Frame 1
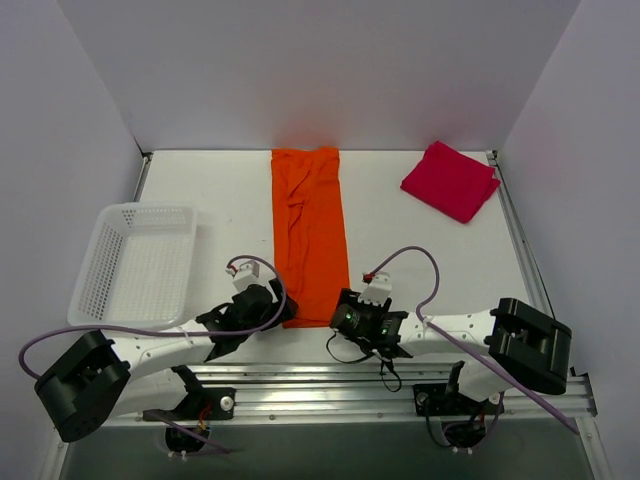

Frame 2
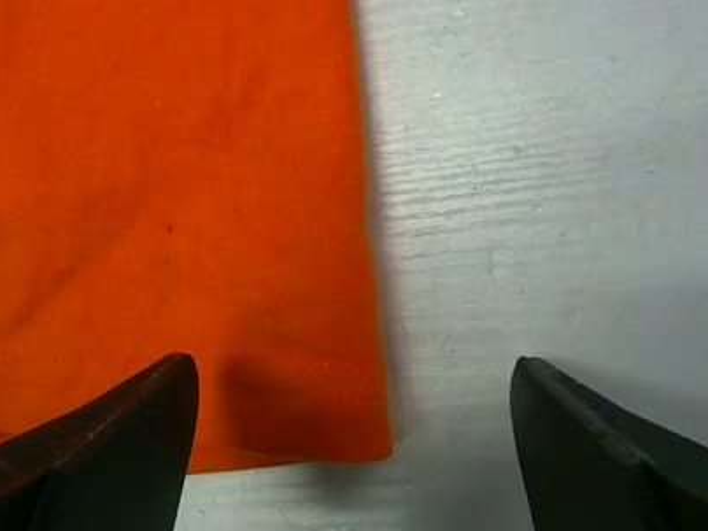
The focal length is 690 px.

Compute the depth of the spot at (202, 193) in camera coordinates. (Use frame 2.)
about 17.3 centimetres
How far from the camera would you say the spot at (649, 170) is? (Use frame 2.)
about 14.8 centimetres
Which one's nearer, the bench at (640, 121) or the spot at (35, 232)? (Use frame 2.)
the bench at (640, 121)
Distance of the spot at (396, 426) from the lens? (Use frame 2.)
about 16.3 centimetres
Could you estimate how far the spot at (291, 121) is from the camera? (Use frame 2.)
about 16.7 centimetres
